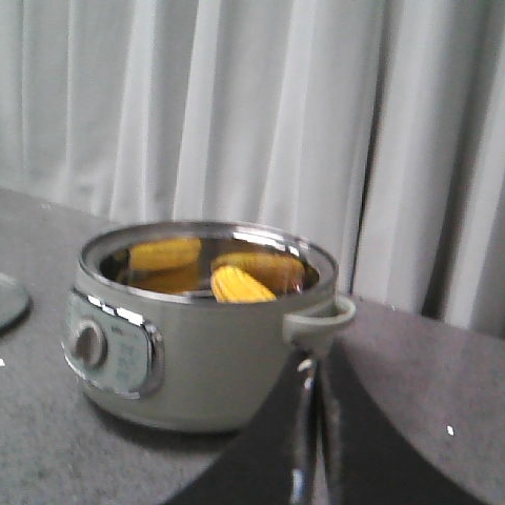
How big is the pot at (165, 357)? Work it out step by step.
Real size ≈ 22.7 cm
Edges: (68, 326), (344, 326)
Size in pixels = 344 - 68 = 276 px
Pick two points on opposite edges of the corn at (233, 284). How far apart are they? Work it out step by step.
Real size ≈ 5.4 cm
Edges: (211, 284), (262, 284)
Size in pixels = 262 - 211 = 51 px
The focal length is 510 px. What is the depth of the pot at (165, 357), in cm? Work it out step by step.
Depth = focal length * real size / size in pixels = 510 * 22.7 / 276 = 41.9 cm
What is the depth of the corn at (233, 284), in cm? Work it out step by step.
Depth = focal length * real size / size in pixels = 510 * 5.4 / 51 = 54.0 cm
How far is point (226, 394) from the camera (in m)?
0.409
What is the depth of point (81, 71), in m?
0.986
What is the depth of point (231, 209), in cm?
89.8
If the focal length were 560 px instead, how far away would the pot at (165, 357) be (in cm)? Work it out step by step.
Depth = focal length * real size / size in pixels = 560 * 22.7 / 276 = 46.1 cm
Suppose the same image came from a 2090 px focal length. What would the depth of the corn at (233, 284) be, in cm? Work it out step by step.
Depth = focal length * real size / size in pixels = 2090 * 5.4 / 51 = 221.3 cm
